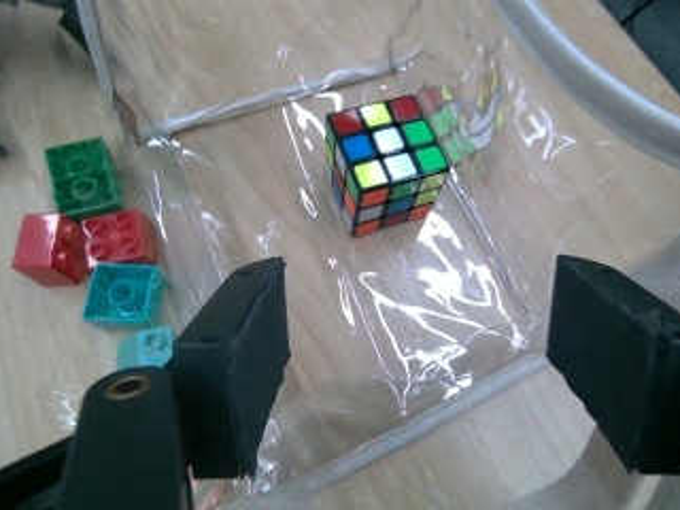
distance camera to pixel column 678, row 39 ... 1.365 metres
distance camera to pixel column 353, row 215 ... 0.276 metres
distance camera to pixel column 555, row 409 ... 0.265 metres
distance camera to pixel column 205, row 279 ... 0.283 metres
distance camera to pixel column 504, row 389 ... 0.268 metres
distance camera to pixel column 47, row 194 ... 0.298 metres
